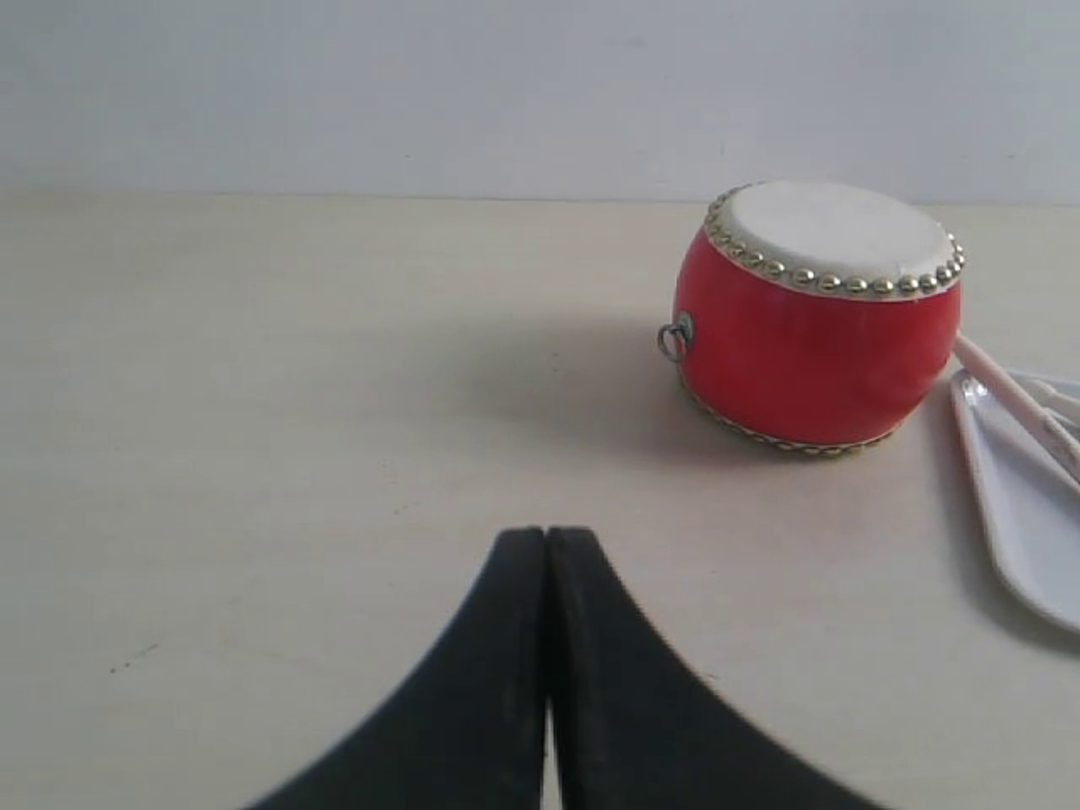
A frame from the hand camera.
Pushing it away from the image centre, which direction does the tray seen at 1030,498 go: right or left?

right

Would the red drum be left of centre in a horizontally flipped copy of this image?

yes

